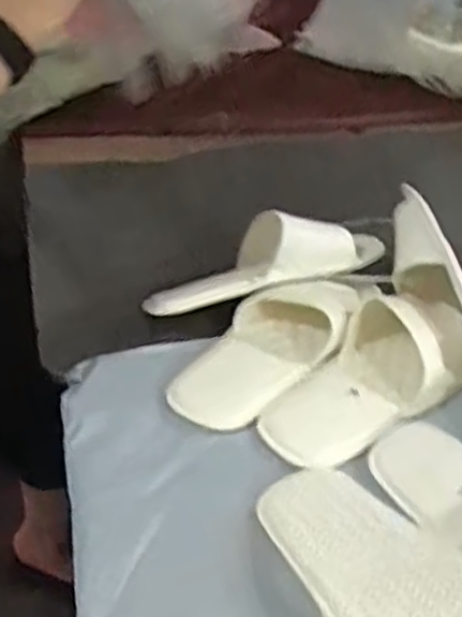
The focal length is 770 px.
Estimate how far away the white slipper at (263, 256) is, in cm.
73.8
